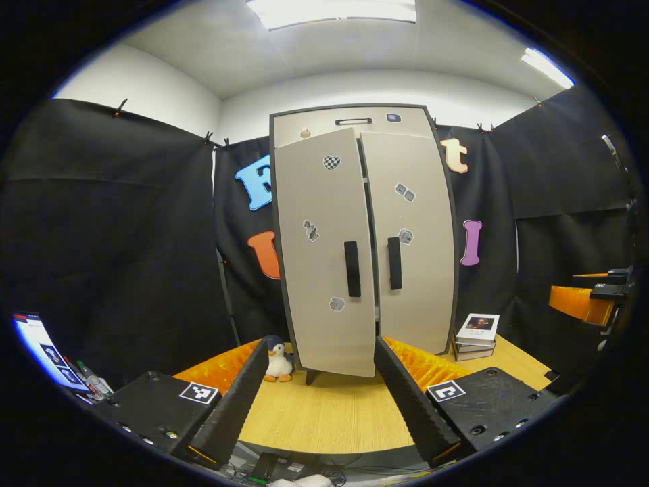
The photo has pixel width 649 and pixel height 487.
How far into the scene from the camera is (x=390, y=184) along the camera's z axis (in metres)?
0.477

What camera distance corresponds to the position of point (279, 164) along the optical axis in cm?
54.6

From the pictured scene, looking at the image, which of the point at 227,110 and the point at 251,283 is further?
the point at 227,110

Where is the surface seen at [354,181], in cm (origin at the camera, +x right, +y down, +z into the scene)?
(6.7, -15.6, 45.9)

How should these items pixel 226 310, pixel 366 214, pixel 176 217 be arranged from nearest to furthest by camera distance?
pixel 366 214, pixel 176 217, pixel 226 310

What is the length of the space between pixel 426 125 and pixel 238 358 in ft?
2.542

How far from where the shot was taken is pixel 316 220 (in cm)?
50.4

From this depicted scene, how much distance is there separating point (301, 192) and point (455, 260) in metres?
0.451

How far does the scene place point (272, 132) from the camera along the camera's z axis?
588 mm

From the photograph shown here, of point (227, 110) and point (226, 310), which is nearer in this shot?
point (226, 310)

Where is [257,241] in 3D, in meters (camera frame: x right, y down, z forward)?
(-0.385, -0.016, 1.192)

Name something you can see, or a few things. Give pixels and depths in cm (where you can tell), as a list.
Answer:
- vertical handle (352, 269): 46.5 cm
- shoe cabinet (362, 243): 46.3 cm
- desk (328, 423)

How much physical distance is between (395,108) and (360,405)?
44.02 inches

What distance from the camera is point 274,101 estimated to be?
1.638 m

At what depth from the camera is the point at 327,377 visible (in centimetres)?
70.3

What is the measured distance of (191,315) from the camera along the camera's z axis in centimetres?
88.7

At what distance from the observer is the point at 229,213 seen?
1192mm

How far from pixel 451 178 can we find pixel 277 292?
1.220 meters
